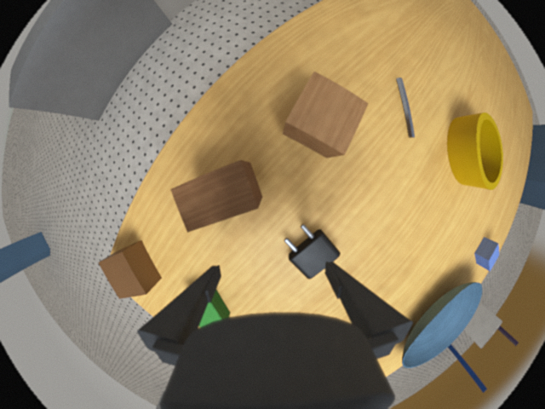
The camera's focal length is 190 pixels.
Operator: To center the bowl @ <441, 324> on the gripper's axis, what sideways and vertical motion is required?
[1] left: 32.4cm, then down: 19.4cm
[2] right: 32.4cm, then up: 19.4cm
[3] left: 32.4cm, then up: 19.4cm
[4] right: 32.4cm, then down: 19.4cm
Robot: 4
Operator: What left-right and up-down translation of the end effector aligns it with the roll of tape @ <469, 151>, leaving depth alone?
[1] right: 21.3cm, then up: 10.4cm
[2] right: 21.3cm, then down: 10.4cm
[3] left: 21.3cm, then up: 10.4cm
[4] left: 21.3cm, then down: 10.4cm
Robot: 1
Operator: How much space is there between your fingertips and the cube @ <479, 251>?
[1] 24.0cm
[2] 16.4cm
[3] 51.5cm
[4] 35.2cm
Robot: 4
Operator: Out of the driver bit @ <405, 107> and the block @ <218, 195>, which is closer to the end effector?
[1] the driver bit
[2] the block
Robot: 2
Operator: Which side of the fingers is the plug @ <312, 252> on, and how far over?
[1] left: 3.5cm
[2] right: 3.5cm
Robot: 2
Operator: Determine the displacement, expressed in the gripper frame, that brings the fingertips to the block @ <130, 271>.
[1] left: 14.3cm, then down: 2.4cm, then forward: 1.5cm
[2] right: 14.3cm, then down: 2.4cm, then forward: 1.5cm
[3] left: 14.3cm, then up: 2.4cm, then forward: 1.5cm
[4] right: 14.3cm, then up: 2.4cm, then forward: 1.5cm
Robot: 1
Operator: State the gripper-frame displacement from the fingertips to the cube @ <325, 117>.
[1] right: 3.5cm, then down: 10.4cm, then forward: 0.5cm
[2] left: 3.5cm, then down: 10.4cm, then forward: 0.5cm
[3] right: 3.5cm, then up: 10.4cm, then forward: 0.5cm
[4] left: 3.5cm, then up: 10.4cm, then forward: 0.5cm
Robot: 3
Operator: How far do you have to raise or lower the gripper, in its own frame, to point straight at the spot at <172, 165>?
[1] down: 7.5cm
[2] up: 7.5cm
Robot: 2
